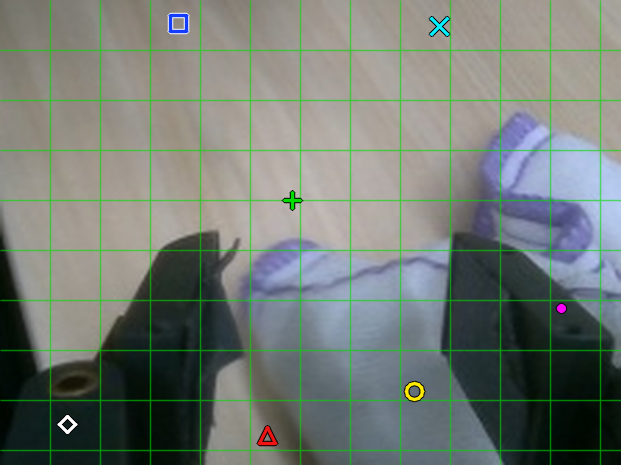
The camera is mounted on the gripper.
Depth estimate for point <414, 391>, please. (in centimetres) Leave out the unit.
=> 11
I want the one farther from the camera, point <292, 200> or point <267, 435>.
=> point <292, 200>
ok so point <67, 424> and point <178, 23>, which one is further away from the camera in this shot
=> point <178, 23>
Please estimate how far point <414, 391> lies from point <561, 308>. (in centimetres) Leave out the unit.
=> 5
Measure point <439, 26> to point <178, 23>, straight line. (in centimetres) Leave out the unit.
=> 8
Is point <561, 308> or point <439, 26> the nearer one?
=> point <561, 308>
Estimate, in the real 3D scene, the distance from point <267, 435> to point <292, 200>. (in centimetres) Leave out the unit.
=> 6
